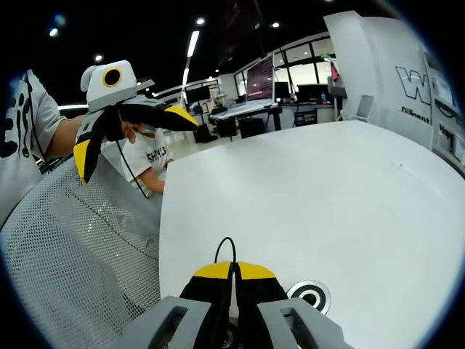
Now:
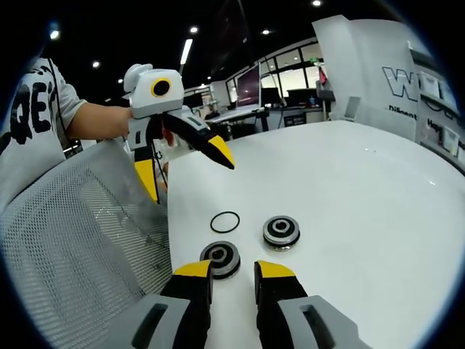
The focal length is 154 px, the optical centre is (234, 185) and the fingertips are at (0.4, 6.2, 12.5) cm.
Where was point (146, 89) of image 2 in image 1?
[98, 81]
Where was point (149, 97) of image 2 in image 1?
[101, 88]
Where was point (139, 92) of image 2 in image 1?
[91, 85]
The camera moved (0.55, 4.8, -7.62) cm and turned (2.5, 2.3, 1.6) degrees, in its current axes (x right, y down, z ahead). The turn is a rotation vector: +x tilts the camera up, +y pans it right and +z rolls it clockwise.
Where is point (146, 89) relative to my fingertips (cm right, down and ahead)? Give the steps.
In image 1: (98, 81)
Lens distortion: too large to triangulate
Depth by eye ≈ 14.5 cm
Right of the camera ≈ -11.2 cm
Down from the camera ≈ -12.2 cm
From the fingertips = (right, down, depth) − fingertips = (-11.2, -12.2, 14.5) − (0.4, 6.2, 12.5) = (-11.6, -18.4, 2.0) cm
Is that point where the fingertips would close? no
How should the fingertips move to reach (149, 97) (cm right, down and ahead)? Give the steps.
In image 1: (101, 88)
Lens distortion: too large to triangulate
Depth by eye ≈ 15.4 cm
Right of the camera ≈ -11.0 cm
Down from the camera ≈ -11.5 cm
From the fingertips = (right, down, depth) − fingertips = (-11.0, -11.5, 15.4) − (0.4, 6.2, 12.5) = (-11.4, -17.7, 2.9) cm
Is that point where the fingertips would close? no
